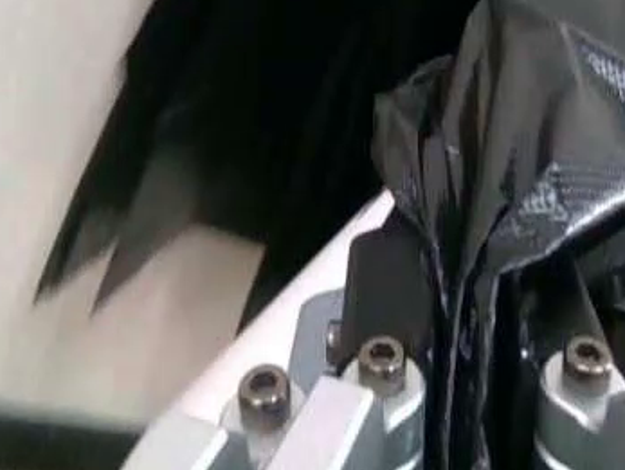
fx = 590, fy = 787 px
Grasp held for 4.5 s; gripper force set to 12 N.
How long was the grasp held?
4.5 s
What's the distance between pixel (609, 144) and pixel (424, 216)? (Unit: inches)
It's about 1.4 inches.
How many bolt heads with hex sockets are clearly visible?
Three
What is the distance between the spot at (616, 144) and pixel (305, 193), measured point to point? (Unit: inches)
It comes to 8.4 inches.
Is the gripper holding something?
Yes, it is.
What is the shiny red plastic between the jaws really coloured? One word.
Black
